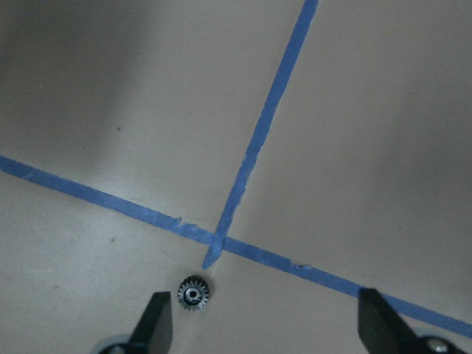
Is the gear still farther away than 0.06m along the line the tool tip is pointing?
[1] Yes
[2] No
1
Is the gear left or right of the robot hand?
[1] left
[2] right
1
